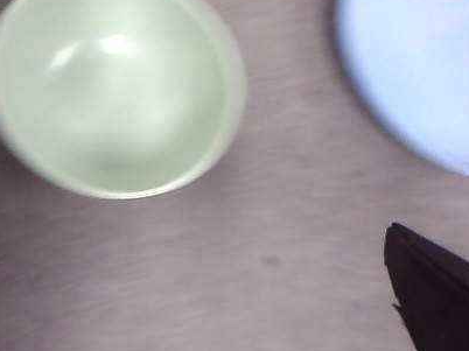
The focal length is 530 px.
**Distance, please: fingertips to the green bowl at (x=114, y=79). Give it in centimetres.**
roughly 24.0 cm

